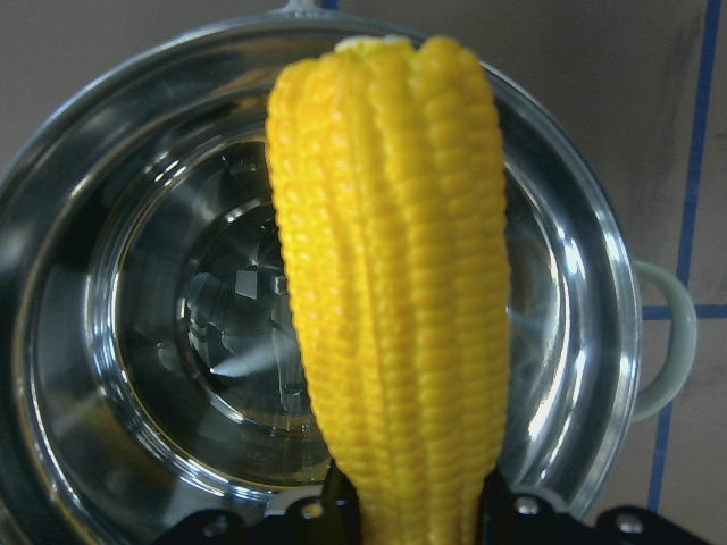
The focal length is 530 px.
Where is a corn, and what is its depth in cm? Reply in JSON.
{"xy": [387, 176], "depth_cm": 9.3}
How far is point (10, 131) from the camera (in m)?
0.28
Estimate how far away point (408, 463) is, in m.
0.11
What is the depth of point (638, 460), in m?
0.38
